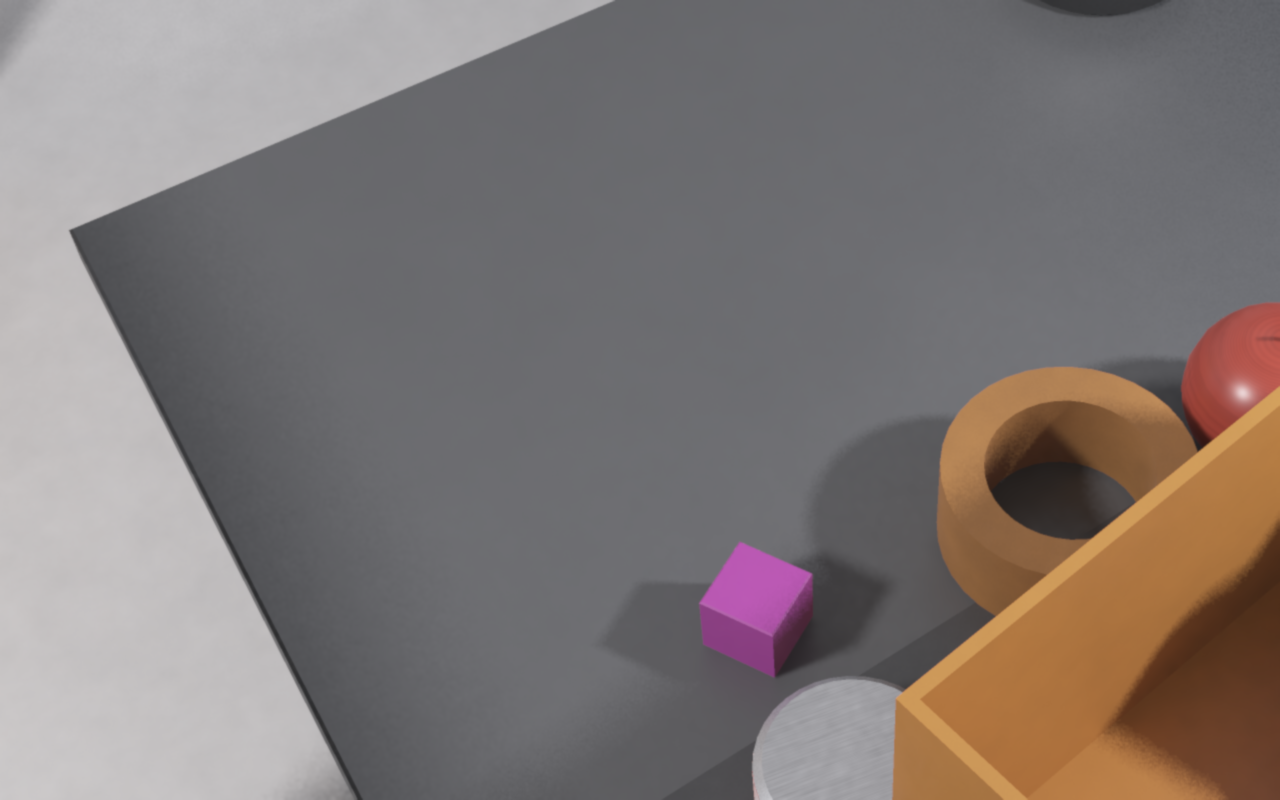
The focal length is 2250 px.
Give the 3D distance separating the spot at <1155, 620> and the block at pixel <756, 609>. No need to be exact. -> Around 172 mm
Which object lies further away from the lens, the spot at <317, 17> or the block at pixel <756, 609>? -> The spot at <317, 17>
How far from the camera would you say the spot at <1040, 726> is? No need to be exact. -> Around 911 mm
